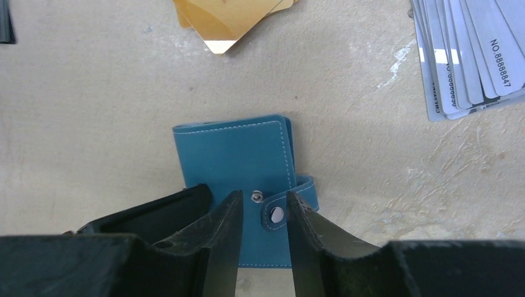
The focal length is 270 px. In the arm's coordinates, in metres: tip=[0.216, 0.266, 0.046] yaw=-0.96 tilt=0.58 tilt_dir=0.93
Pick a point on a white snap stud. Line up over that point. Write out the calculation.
White snap stud: pixel (255, 196)
Going straight down, the gripper lands at: (271, 184)
Error right in the picture ≈ -0.010 m
Error up in the picture ≈ -0.009 m
Picture right, in the arm's axes = (cos(yaw), sin(yaw)) = (cos(-0.96), sin(-0.96)) = (0.574, -0.819)
Picture up, in the arm's axes = (-sin(yaw), cos(yaw)) = (0.819, 0.574)
Move = error right × picture right + error up × picture up = -0.010 × (0.574, -0.819) + (-0.009) × (0.819, 0.574) = (-0.013, 0.003) m
Goal = tip + move = (0.216, 0.266) + (-0.013, 0.003) = (0.203, 0.269) m
Length of the move = √((-0.013)² + 0.003²) = 0.013 m
Already lined up (within 0.02 m)? 0.013 < 0.02, so yes
